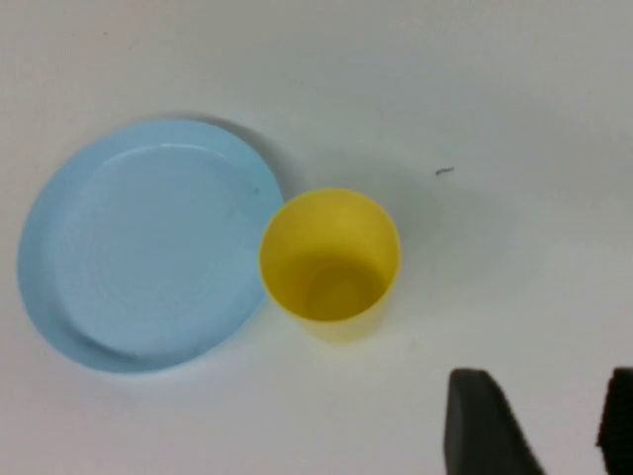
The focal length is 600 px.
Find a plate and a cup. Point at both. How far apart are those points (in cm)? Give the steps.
Plate: at (139, 274), depth ≈ 43.8 cm
Cup: at (330, 251), depth ≈ 38.2 cm
Difference across the image ≈ 13.9 cm
Depth difference = 43.8 - 38.2 = 5.6 cm
Distance = √(difference across the image² + depth difference²) = √(13.9² + 5.6²) = 15.0 cm
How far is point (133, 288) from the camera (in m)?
0.436
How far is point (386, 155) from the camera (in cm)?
46.3
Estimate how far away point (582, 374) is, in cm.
38.0
